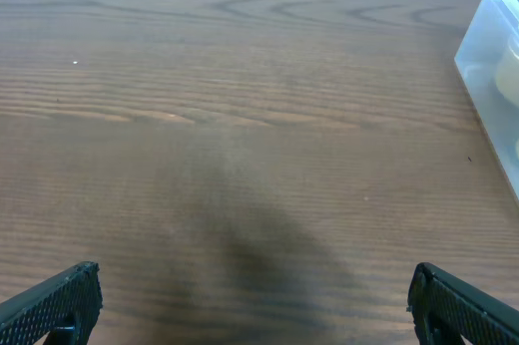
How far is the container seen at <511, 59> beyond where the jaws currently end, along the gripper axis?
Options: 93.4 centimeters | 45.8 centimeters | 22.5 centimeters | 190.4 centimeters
22.5 centimeters
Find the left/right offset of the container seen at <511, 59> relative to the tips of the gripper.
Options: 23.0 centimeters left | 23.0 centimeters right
23.0 centimeters right
